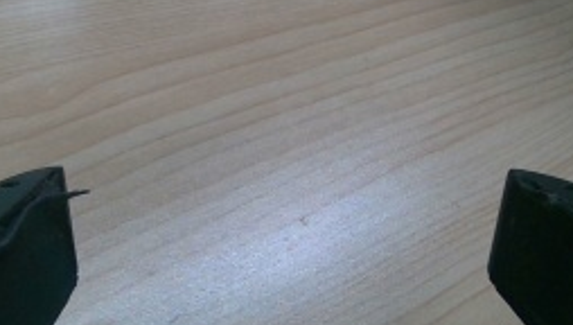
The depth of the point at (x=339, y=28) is 8.5 inches.
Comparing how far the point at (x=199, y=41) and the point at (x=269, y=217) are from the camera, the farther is the point at (x=199, y=41).
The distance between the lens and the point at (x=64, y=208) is 3.6 inches.
